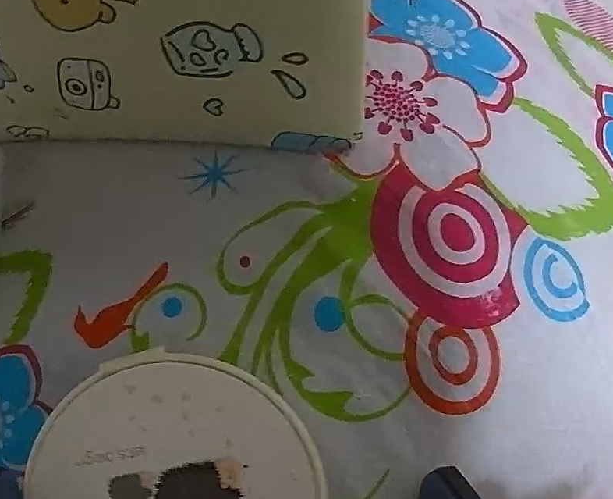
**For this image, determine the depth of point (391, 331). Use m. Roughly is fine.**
Approximately 0.13 m.

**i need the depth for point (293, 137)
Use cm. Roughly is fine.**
Approximately 14 cm.

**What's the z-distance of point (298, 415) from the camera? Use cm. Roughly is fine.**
Approximately 11 cm.

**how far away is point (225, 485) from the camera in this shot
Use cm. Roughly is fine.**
Approximately 10 cm.

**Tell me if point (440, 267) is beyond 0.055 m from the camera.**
Yes.

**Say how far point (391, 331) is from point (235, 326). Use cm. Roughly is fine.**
Approximately 4 cm.

